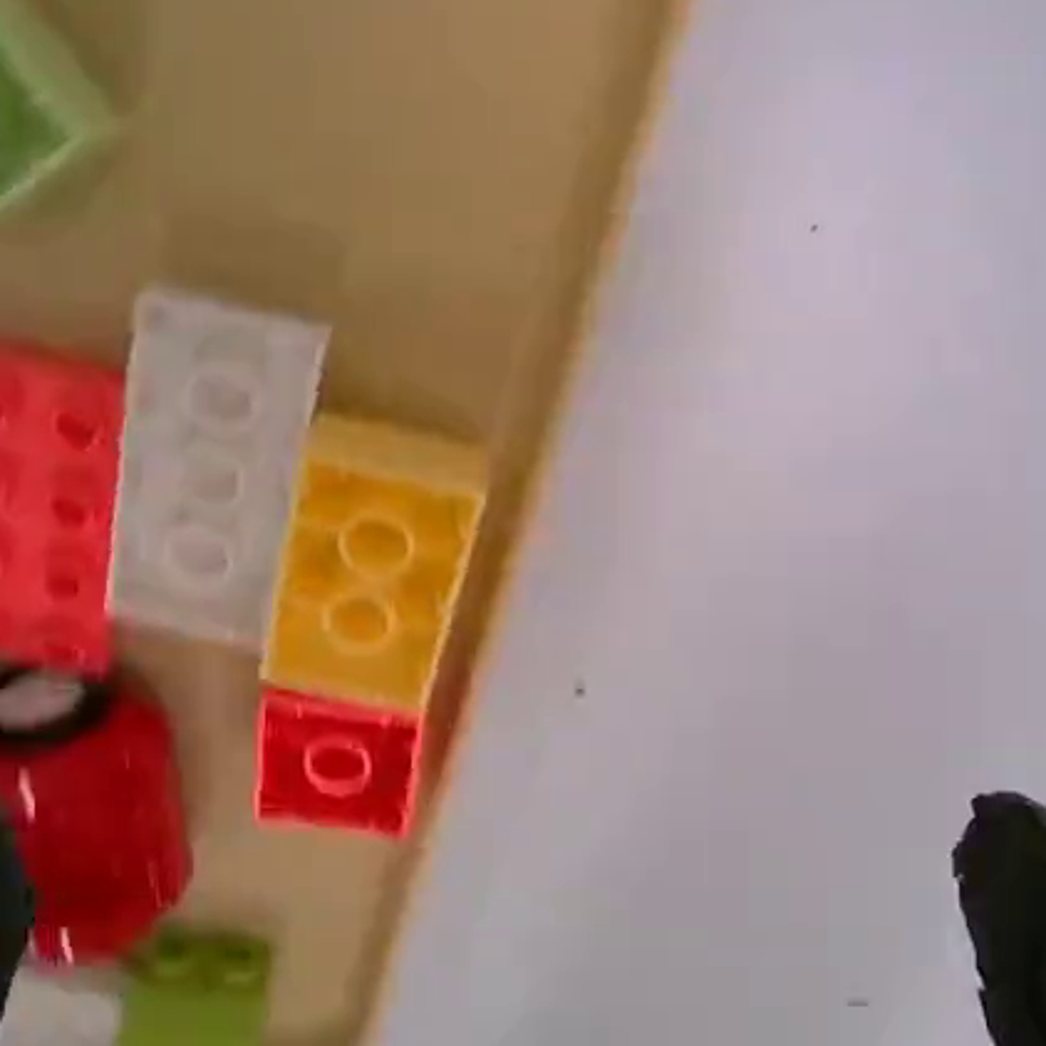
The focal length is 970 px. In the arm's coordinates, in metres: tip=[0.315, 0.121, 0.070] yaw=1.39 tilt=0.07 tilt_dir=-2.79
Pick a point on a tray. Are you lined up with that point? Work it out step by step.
Tray: at (425, 268)
Going straight down, the gripper lands at: (512, 492)
Error right in the image ≈ -0.015 m
Error up in the image ≈ 0.042 m
Image right, in the arm's axes = (cos(yaw), sin(yaw)) = (cos(1.39), sin(1.39)) = (0.180, 0.984)
Image up, in the arm's axes = (-sin(yaw), cos(yaw)) = (-0.984, 0.180)
Move = error right * image right + error up * image up = -0.015 * (0.180, 0.984) + 0.042 * (-0.984, 0.180) = (-0.044, -0.007) m
New position = tip + move = (0.315, 0.121) + (-0.044, -0.007) = (0.271, 0.114) m
Distance to move = sqrt((-0.044)^2 + (-0.007)^2) = 0.045 m
Lined up (within 0.02 m)? 0.045 >= 0.02, so no
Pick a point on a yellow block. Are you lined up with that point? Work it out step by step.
Yellow block: at (363, 553)
Going straight down, the gripper lands at: (512, 492)
Error right in the image ≈ -0.024 m
Error up in the image ≈ -0.001 m
Image right, in the arm's axes = (cos(yaw), sin(yaw)) = (cos(1.39), sin(1.39)) = (0.180, 0.984)
Image up, in the arm's axes = (-sin(yaw), cos(yaw)) = (-0.984, 0.180)
Move = error right * image right + error up * image up = -0.024 * (0.180, 0.984) + (-0.001) * (-0.984, 0.180) = (-0.003, -0.024) m
New position = tip + move = (0.315, 0.121) + (-0.003, -0.024) = (0.312, 0.097) m
Distance to move = sqrt((-0.003)^2 + (-0.024)^2) = 0.024 m
Lined up (within 0.02 m)? 0.024 >= 0.02, so no
